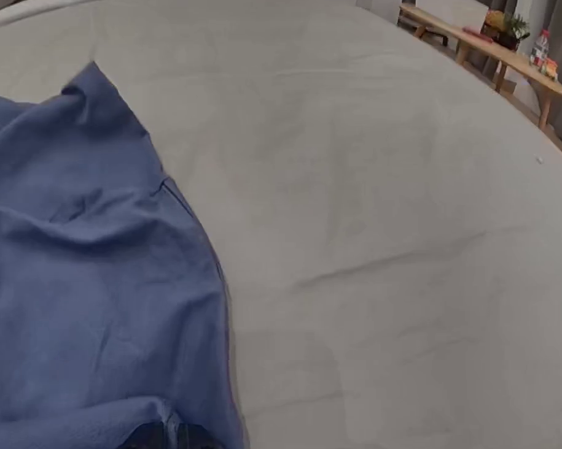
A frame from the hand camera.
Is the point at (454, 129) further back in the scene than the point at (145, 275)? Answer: yes
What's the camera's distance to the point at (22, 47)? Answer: 13.9 inches
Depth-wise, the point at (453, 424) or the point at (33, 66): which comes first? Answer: the point at (453, 424)
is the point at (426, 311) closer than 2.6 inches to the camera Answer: no
